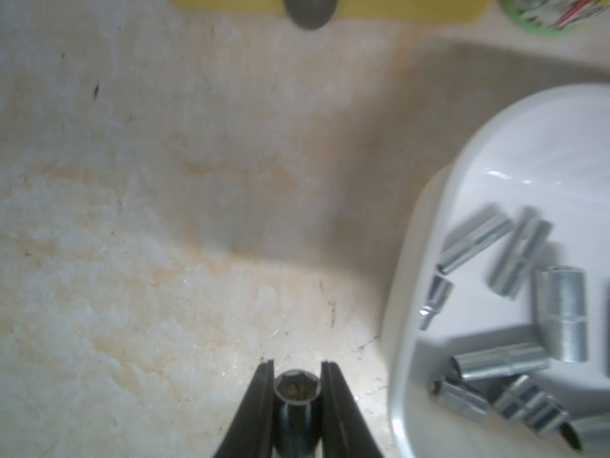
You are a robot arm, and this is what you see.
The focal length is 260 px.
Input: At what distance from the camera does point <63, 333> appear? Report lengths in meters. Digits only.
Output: 0.183
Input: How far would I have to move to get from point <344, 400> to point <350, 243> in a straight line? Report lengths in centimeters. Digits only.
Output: 11.2
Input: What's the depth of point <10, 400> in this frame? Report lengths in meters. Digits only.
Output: 0.186
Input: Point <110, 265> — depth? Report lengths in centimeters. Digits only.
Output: 17.9
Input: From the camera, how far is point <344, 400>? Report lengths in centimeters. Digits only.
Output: 6.3
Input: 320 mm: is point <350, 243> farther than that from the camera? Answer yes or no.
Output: No
